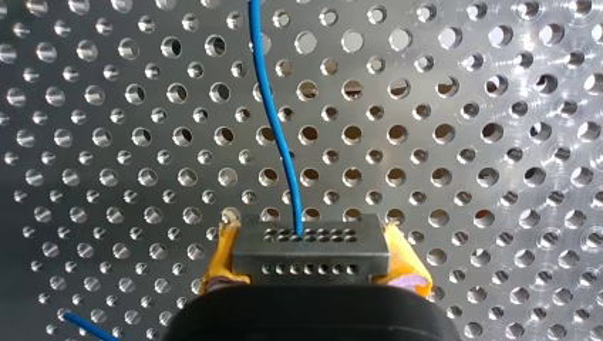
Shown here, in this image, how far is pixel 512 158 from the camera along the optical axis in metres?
0.193

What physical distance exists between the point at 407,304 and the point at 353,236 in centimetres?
4.0

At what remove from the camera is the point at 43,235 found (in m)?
0.227

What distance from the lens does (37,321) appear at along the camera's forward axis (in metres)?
0.245

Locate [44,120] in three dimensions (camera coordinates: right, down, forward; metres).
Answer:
(-0.126, -0.031, 0.210)

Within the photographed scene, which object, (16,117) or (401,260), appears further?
(16,117)

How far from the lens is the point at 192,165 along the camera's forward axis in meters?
0.207

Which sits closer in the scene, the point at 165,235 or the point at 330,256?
the point at 330,256

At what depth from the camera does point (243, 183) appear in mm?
207

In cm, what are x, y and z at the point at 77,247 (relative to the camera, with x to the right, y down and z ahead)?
(-11.9, 3.5, 22.8)

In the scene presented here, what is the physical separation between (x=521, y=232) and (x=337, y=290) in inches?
5.98

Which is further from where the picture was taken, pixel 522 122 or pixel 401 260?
pixel 522 122

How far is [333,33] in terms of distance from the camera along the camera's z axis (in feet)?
0.600

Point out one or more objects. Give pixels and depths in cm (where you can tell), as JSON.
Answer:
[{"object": "grey connector", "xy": [310, 250], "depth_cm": 11.3}, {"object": "blue cable", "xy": [272, 107]}]

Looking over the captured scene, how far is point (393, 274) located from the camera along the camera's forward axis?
0.114 meters

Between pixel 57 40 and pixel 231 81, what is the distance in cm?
8.2

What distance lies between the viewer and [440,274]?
0.690ft

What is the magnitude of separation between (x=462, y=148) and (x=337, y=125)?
0.185 feet
